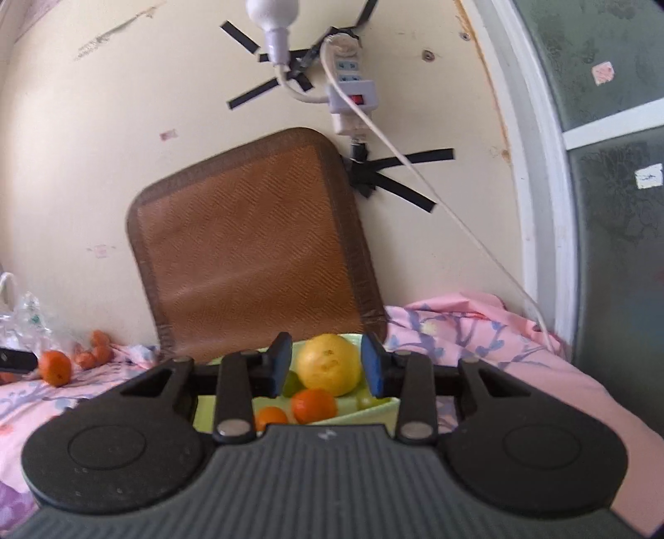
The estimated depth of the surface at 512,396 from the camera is 0.067 meters.
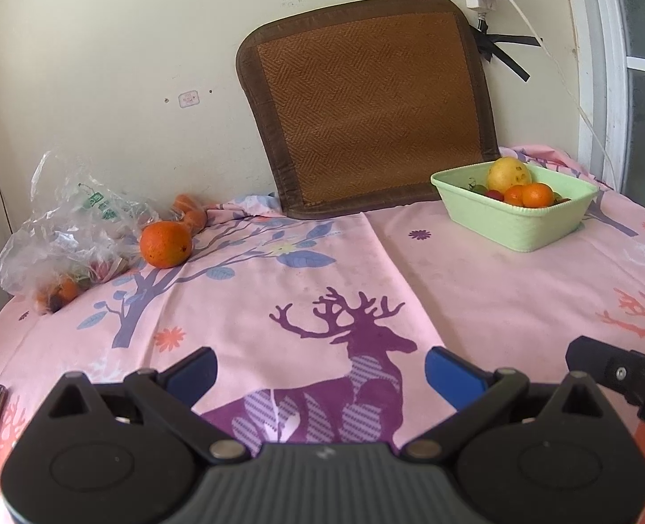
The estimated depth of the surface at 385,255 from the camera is 0.326 meters.
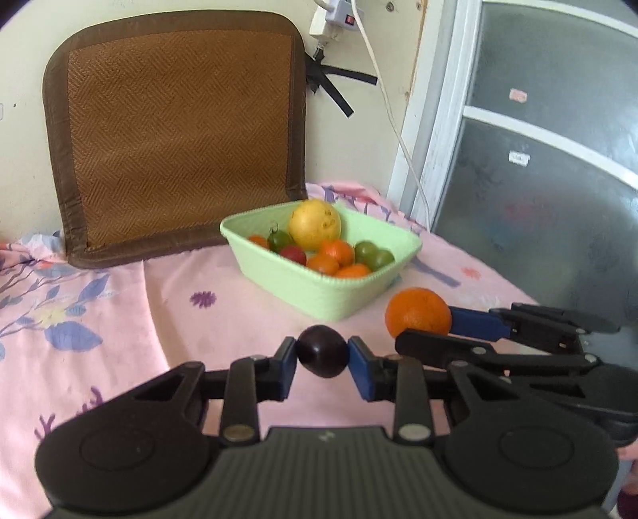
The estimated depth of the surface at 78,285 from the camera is 0.240 meters.
